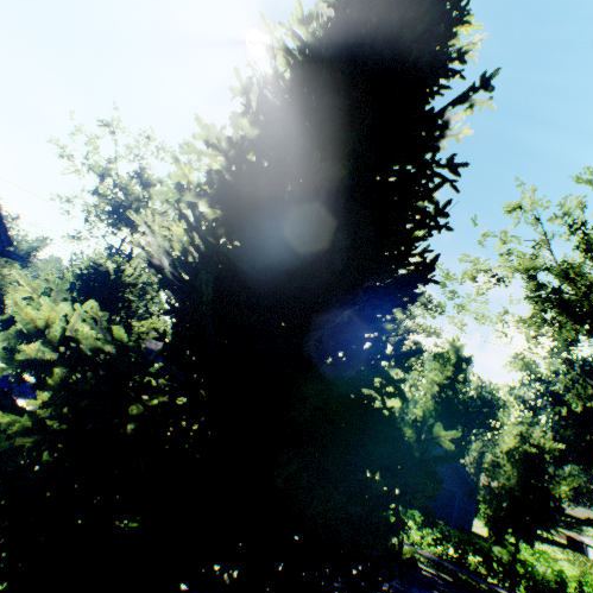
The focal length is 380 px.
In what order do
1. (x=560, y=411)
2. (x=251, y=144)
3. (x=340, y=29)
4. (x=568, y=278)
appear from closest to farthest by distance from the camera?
(x=251, y=144)
(x=340, y=29)
(x=568, y=278)
(x=560, y=411)

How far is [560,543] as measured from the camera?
4244cm

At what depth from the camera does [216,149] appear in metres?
5.32

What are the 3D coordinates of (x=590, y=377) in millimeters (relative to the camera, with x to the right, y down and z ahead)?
(53718, 14670, 66717)

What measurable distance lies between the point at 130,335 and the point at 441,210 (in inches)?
486

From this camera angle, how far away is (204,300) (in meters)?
3.49

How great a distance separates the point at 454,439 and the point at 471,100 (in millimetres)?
62703

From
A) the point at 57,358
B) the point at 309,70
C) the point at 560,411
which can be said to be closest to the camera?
the point at 57,358

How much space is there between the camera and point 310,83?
271 inches

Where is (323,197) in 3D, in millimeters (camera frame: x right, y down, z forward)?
(323, -1133, 4269)

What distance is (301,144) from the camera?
166 inches

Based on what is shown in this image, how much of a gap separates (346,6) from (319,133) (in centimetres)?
195

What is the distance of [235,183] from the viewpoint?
4655mm

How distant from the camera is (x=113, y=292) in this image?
48.4ft

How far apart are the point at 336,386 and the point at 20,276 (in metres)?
4.13

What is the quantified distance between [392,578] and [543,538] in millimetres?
54601

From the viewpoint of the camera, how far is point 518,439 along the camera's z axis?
1731cm

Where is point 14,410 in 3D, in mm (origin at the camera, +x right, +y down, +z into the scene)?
(-7045, 2835, 10273)

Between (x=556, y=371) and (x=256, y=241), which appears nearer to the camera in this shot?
(x=256, y=241)

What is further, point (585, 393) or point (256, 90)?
point (585, 393)

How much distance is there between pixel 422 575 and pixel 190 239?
1638 cm

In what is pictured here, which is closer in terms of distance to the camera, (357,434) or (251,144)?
(357,434)

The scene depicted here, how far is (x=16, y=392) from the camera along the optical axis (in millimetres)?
14898
